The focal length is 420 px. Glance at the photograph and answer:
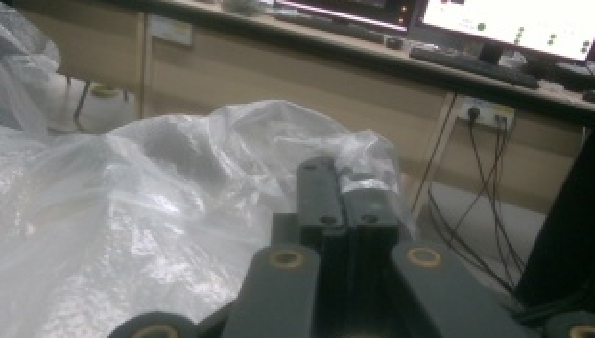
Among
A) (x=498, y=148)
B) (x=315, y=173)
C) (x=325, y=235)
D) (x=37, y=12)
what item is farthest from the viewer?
(x=37, y=12)

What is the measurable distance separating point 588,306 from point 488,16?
3.299 feet

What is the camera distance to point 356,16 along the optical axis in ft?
5.770

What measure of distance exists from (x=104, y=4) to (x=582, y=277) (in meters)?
1.830

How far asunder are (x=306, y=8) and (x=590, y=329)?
6.209ft

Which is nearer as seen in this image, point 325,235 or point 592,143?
point 325,235

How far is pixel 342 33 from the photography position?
1.623 meters

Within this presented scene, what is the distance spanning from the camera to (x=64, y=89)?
7.753ft

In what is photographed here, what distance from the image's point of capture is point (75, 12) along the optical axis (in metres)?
1.625

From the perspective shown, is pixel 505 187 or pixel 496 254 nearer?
pixel 505 187

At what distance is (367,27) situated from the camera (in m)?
1.764

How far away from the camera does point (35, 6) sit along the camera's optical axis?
1657 millimetres

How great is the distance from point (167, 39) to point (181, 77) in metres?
0.152

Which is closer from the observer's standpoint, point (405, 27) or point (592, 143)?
point (592, 143)

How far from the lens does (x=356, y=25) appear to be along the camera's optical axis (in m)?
1.775

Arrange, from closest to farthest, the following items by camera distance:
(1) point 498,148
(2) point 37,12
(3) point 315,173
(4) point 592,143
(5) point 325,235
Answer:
(5) point 325,235 < (3) point 315,173 < (4) point 592,143 < (1) point 498,148 < (2) point 37,12

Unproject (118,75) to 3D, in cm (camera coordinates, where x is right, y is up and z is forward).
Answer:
(-74.0, 38.4, 170.6)

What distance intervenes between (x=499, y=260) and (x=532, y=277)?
0.555m

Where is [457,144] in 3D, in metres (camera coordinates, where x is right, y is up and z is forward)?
(0.569, 0.086, 1.485)

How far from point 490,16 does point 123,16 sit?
53.82 inches

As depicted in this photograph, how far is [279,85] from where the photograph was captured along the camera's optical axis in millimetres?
1561

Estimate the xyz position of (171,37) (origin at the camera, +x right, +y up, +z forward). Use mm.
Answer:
(-480, 502, 1581)

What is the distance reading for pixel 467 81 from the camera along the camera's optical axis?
3.311 ft
